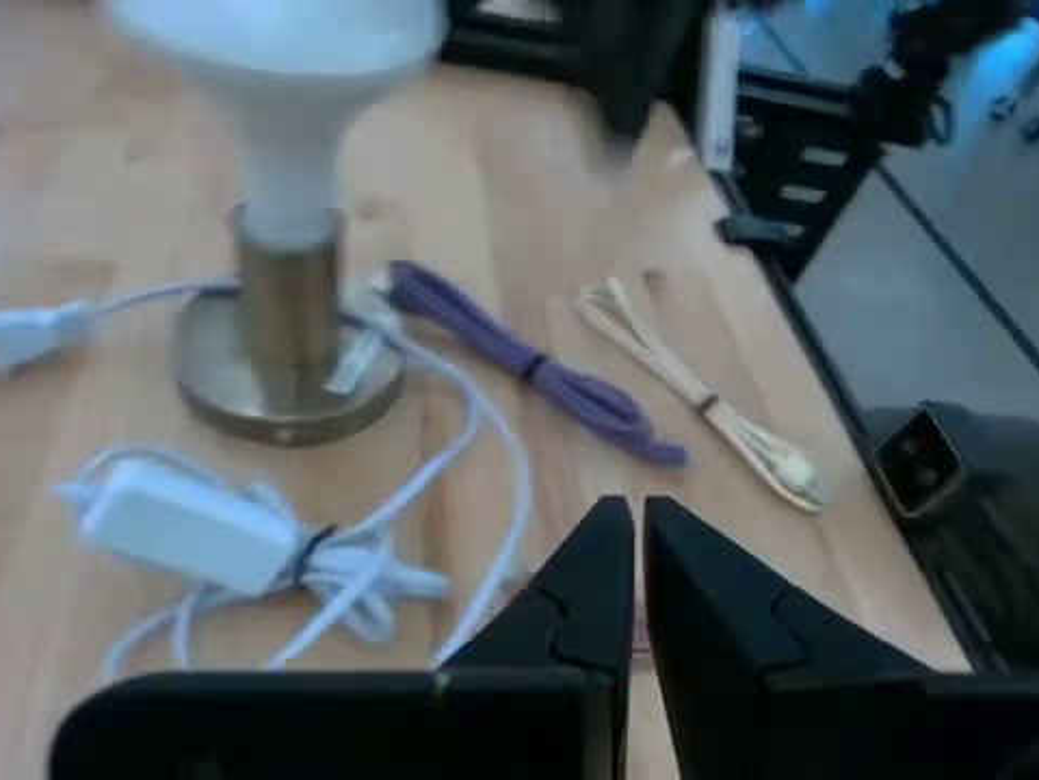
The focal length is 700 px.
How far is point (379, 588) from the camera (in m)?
0.24
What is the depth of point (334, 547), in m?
0.24
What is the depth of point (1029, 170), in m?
3.14
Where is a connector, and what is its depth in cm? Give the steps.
Position in the image: (22, 336)
Endpoints: (7, 311), (14, 372)
Size in pixels = sqrt((14 - 7)^2 + (372 - 311)^2) = 61 px
Real size ≈ 2.4 cm
Depth = focal length * real size / size in pixels = 700 * 2.4 / 61 = 27.5 cm
